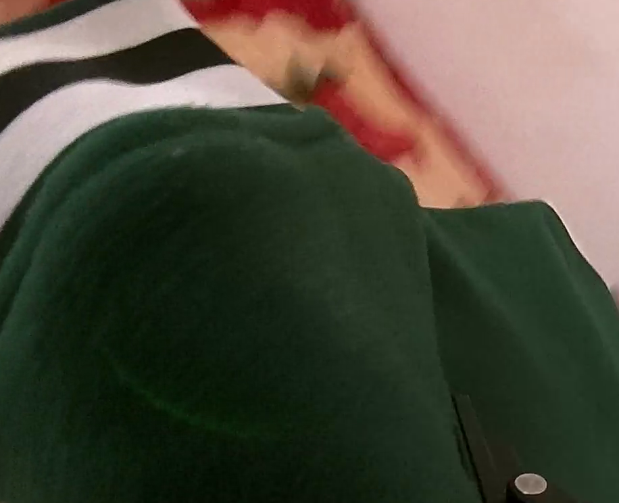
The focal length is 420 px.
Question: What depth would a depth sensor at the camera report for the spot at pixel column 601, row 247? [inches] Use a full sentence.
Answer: In this image, the depth of the spot at pixel column 601, row 247 is roughly 26.2 inches.

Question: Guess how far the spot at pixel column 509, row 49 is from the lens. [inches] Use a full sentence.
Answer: By my estimate, the spot at pixel column 509, row 49 is 25.2 inches from the camera.

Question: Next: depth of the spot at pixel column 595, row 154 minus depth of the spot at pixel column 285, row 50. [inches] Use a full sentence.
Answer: The range offset of the spot at pixel column 595, row 154 beyond the spot at pixel column 285, row 50 is 7.2 inches.

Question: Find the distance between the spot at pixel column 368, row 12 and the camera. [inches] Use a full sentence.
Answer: In camera coordinates, the spot at pixel column 368, row 12 has a depth of 29.5 inches.

